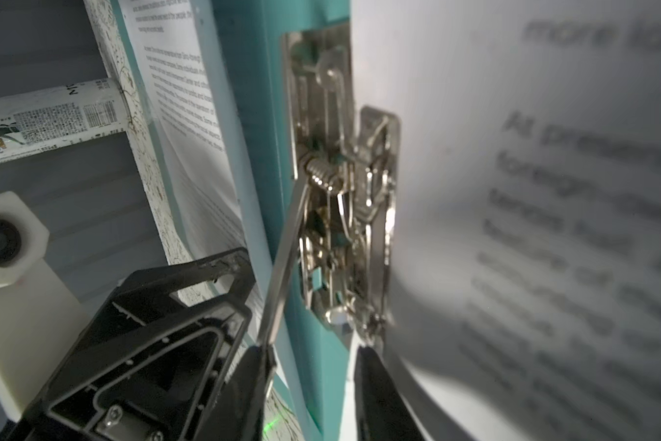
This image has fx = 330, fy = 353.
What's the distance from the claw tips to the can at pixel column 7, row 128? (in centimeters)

36.9 centimeters

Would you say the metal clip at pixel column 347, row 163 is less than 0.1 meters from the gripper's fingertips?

Yes

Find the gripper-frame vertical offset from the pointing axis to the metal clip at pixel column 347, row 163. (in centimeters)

5.5 centimeters up

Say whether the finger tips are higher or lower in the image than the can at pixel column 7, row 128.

Lower

